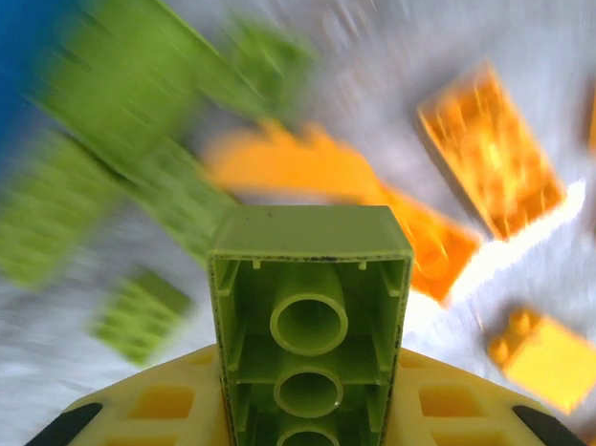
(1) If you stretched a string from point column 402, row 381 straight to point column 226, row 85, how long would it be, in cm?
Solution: 11.8 cm.
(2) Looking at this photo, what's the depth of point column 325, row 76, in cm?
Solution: 16.0 cm.
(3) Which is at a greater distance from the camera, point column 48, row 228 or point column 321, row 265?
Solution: Point column 48, row 228.
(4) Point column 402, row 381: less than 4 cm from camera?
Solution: No.
